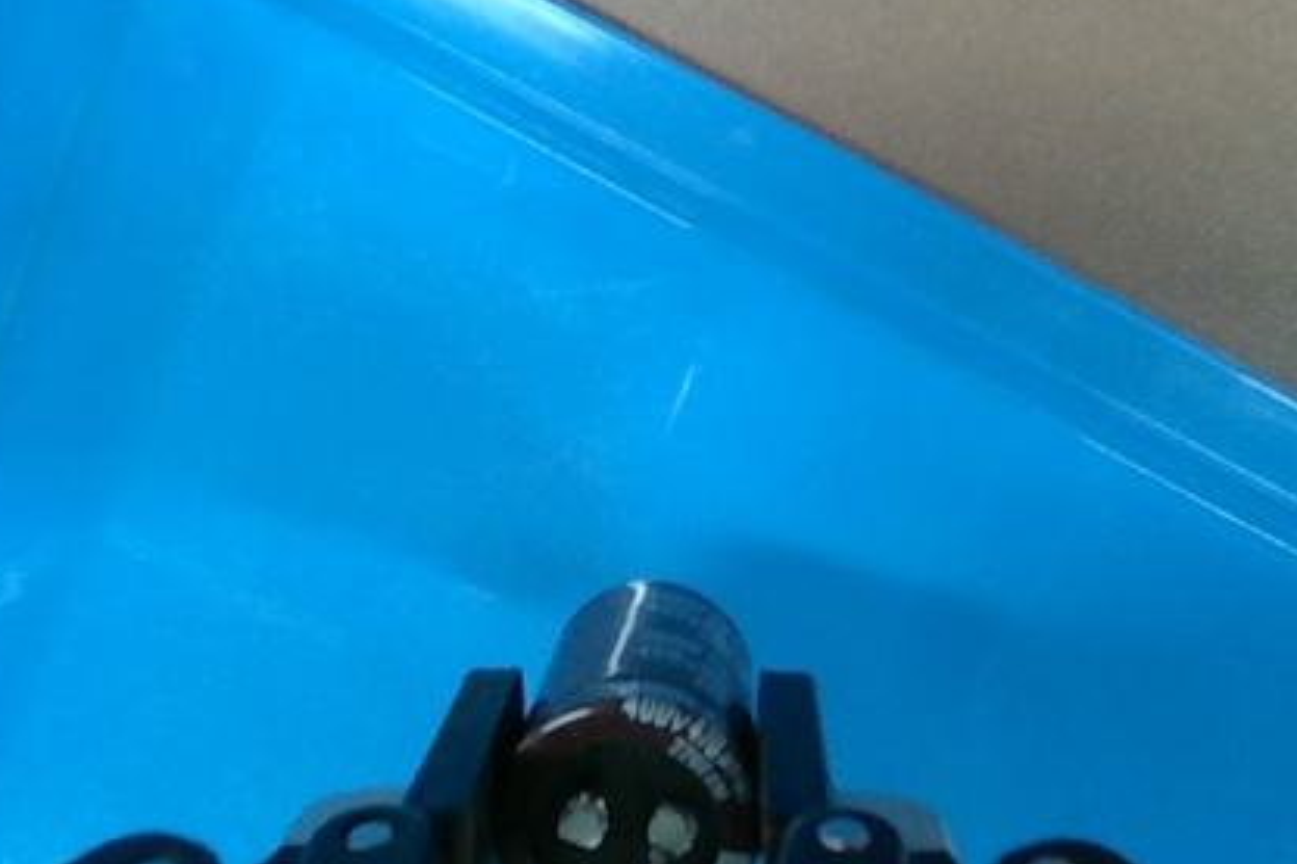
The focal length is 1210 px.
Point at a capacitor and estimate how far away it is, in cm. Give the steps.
Pixel: (634, 768)
Endpoints: (509, 764), (756, 764)
Apparent span = 756 - 509 = 247 px
Real span ≈ 2.8 cm
Depth = focal length * real span / apparent span = 1210 * 2.8 / 247 = 13.7 cm
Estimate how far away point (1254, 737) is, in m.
0.21
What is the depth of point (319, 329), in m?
0.21
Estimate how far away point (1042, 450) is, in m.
0.20
